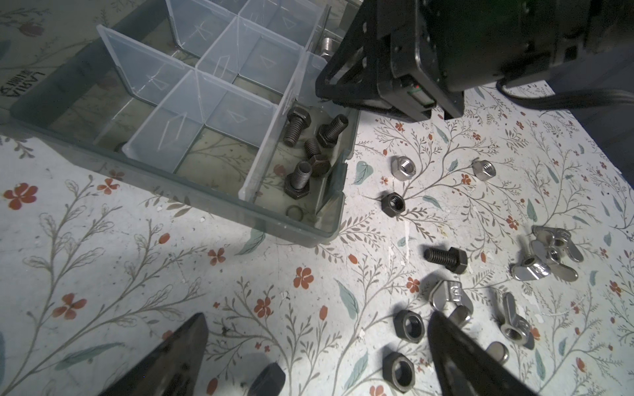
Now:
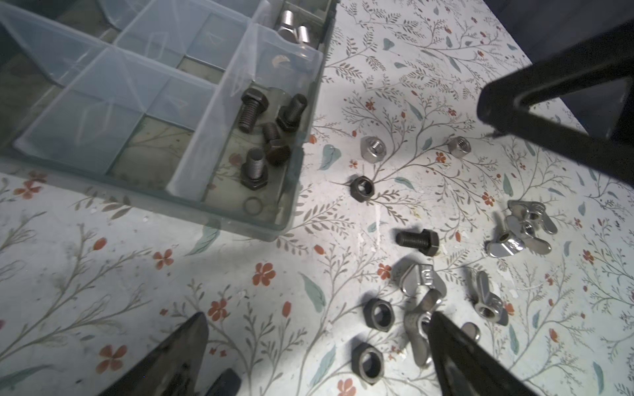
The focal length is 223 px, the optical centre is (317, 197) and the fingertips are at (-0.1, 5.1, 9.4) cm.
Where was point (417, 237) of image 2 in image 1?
[446, 254]
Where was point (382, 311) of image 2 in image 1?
[412, 323]
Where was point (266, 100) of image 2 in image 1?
[309, 118]
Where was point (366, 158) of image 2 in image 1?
[396, 176]
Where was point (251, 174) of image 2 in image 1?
[295, 185]
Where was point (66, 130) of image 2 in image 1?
[154, 138]
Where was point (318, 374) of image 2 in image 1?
[352, 378]
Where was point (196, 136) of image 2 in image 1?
[261, 148]
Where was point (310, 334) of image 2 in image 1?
[344, 338]
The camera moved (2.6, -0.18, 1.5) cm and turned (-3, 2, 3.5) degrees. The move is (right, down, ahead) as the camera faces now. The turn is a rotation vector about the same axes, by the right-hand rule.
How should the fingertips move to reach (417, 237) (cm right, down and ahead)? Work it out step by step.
Match in image 1: (446, 254)
Lens distortion: small
With the camera's turn undone = (446, 254) rotated by (3, -2, -3.5) degrees = (437, 233)
Shift in x = 437 − 417 = 20 px
Pixels from centre = 437 − 317 = 120 px
Depth = (focal length × move right − pixels from centre × move ahead) / shift = (223 × 2.6 − 120 × 1.5) / 20 = (579.8 − 180) / 20 = 399.8 / 20 = 20.0 cm
Right of the camera ≈ 9.0 cm
Down from the camera ≈ 3.3 cm
Offset = (right, down, depth) − fingertips = (9.0, 3.3, 20.0) − (-0.1, 5.1, 9.4) = (9.1, -1.8, 10.6) cm
Is that point where the fingertips would close? no
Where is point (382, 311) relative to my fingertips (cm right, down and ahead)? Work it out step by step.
Match in image 1: (412, 323)
Lens distortion: small
With the camera's turn undone = (412, 323) rotated by (3, -2, -3.5) degrees = (407, 301)
Shift in x = 407 − 382 = 25 px
Pixels from centre = 407 − 317 = 90 px
Depth = (focal length × move right − pixels from centre × move ahead) / shift = (223 × 2.6 − 90 × 1.5) / 25 = (579.8 − 135) / 25 = 444.8 / 25 = 17.8 cm
Right of the camera ≈ 5.2 cm
Down from the camera ≈ 8.5 cm
Offset = (right, down, depth) − fingertips = (5.2, 8.5, 17.8) − (-0.1, 5.1, 9.4) = (5.3, 3.4, 8.4) cm
Is that point where the fingertips would close? no
